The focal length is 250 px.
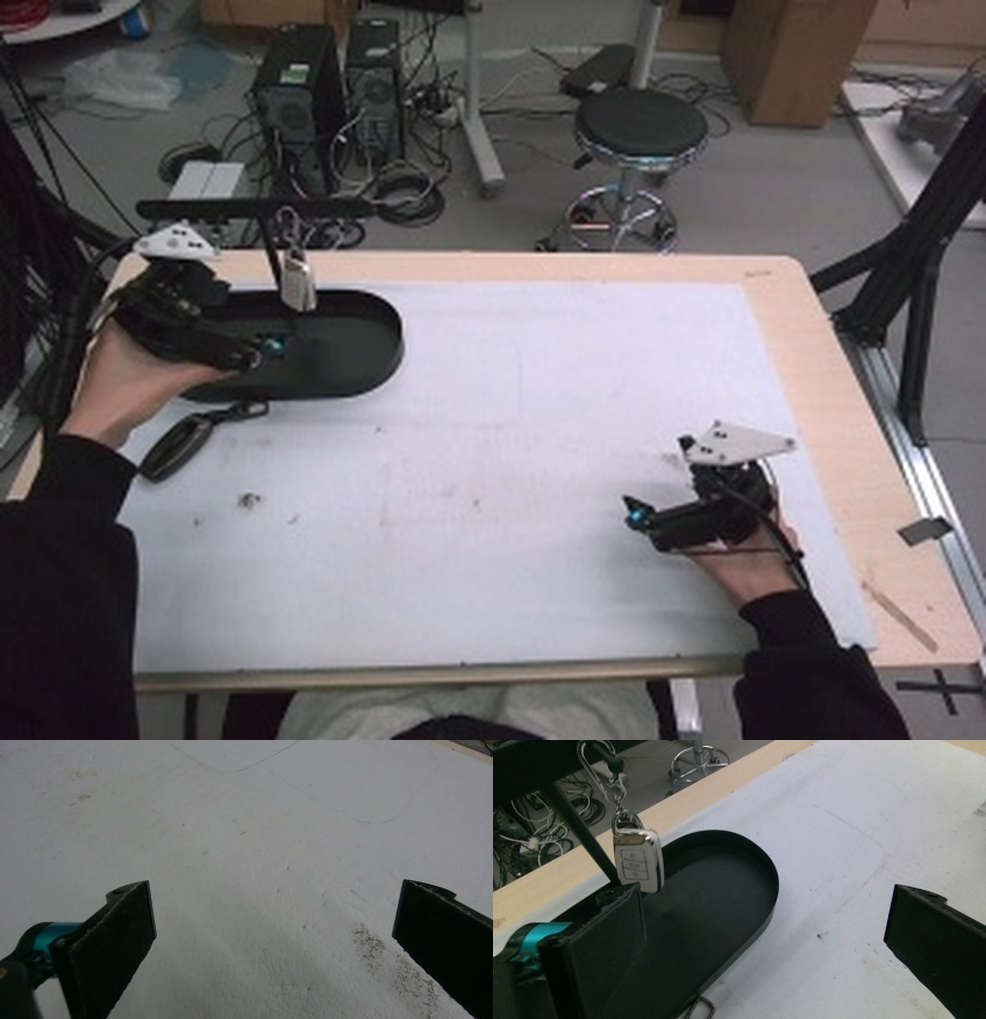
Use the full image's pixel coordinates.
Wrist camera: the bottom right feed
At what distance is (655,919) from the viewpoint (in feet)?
0.94

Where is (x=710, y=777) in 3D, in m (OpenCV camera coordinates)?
(-0.055, -0.186, 0.460)

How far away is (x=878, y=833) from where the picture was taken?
1.166ft

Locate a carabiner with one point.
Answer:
(597, 762)

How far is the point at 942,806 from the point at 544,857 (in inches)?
55.27

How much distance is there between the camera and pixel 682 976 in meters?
0.25

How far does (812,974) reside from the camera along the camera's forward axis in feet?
0.83

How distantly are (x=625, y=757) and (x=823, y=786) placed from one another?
62.24 inches

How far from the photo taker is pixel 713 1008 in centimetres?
23.7

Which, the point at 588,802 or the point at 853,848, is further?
the point at 588,802

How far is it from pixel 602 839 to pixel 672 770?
1088 mm

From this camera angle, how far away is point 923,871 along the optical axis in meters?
0.32

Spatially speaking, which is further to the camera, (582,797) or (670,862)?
(582,797)

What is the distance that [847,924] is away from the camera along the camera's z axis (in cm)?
28.2

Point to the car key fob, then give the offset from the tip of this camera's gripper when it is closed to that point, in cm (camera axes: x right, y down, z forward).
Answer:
(637, 859), offset (-9.5, -2.5, 9.7)

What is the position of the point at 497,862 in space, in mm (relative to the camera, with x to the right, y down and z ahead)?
(-1067, -75, 1108)

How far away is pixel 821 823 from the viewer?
1.207 feet

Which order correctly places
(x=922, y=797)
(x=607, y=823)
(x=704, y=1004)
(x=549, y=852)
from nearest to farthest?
(x=704, y=1004), (x=922, y=797), (x=549, y=852), (x=607, y=823)

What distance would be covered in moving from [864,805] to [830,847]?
0.356 ft
